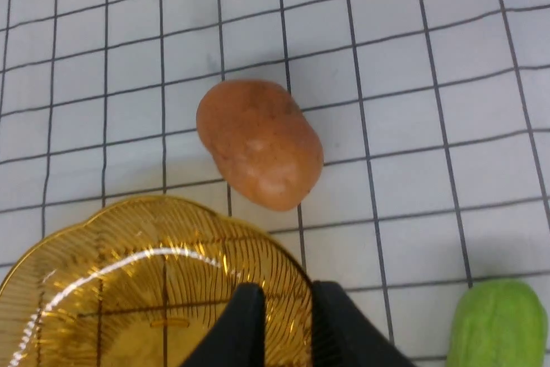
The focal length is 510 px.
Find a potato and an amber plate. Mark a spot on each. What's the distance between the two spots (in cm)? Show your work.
Potato: pixel (257, 134), depth: about 28.8 cm
Amber plate: pixel (135, 274), depth: about 34.0 cm
Offset in the image plane: about 12.1 cm
Depth offset = 34.0 - 28.8 = 5.2 cm
Total distance = sqrt(offset in the image plane^2 + depth offset^2) = sqrt(12.1^2 + 5.2^2) = 13.2 cm
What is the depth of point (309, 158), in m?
0.291
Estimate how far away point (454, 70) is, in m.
0.327
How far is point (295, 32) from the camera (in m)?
0.364
